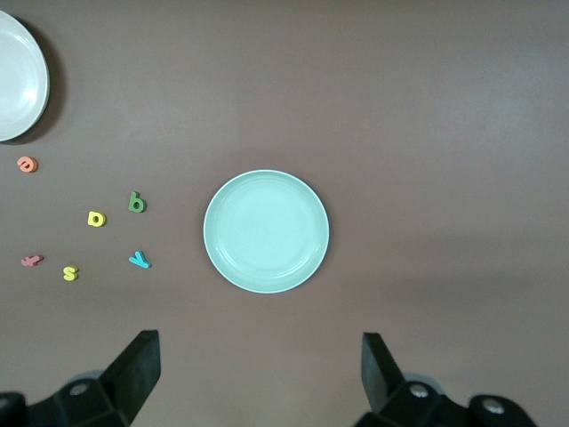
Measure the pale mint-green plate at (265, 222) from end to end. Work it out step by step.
Real size ≈ 19.7 cm
Edges: (204, 231), (328, 231)
Apparent size = 328 − 204 = 124 px
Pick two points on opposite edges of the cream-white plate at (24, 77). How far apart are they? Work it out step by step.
Real size ≈ 15.3 cm
Edges: (24, 28), (24, 132)
Apparent size = 132 − 28 = 104 px
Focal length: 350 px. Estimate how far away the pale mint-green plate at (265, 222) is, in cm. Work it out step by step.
Depth = focal length × real size ÷ apparent size = 350 × 19.7 ÷ 124 = 55.6 cm
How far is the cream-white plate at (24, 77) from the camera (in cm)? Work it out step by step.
Depth = focal length × real size ÷ apparent size = 350 × 15.3 ÷ 104 = 51.5 cm
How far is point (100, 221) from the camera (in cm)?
57.1
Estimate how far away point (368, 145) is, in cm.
54.1
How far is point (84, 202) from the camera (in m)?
0.574
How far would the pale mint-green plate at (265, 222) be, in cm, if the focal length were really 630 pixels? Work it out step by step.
Depth = focal length × real size ÷ apparent size = 630 × 19.7 ÷ 124 = 100.1 cm
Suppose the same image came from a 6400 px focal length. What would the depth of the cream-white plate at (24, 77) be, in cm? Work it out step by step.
Depth = focal length × real size ÷ apparent size = 6400 × 15.3 ÷ 104 = 941.5 cm
